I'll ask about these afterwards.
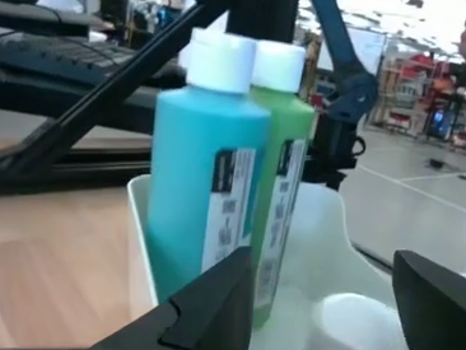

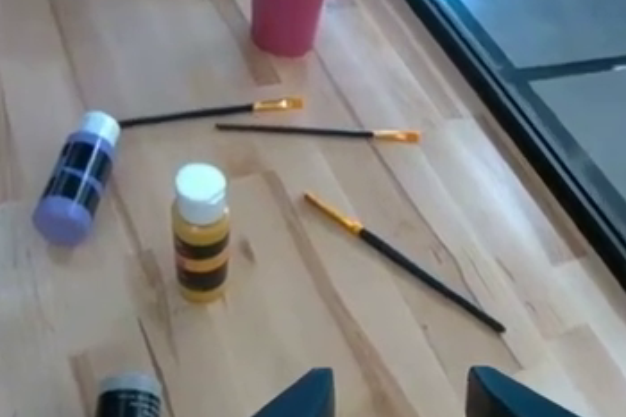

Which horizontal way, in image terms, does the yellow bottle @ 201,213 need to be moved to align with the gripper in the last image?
right
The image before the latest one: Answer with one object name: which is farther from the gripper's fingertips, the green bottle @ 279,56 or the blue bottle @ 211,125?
green bottle
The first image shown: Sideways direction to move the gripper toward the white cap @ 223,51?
left
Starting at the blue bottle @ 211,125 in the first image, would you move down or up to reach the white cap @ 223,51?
up
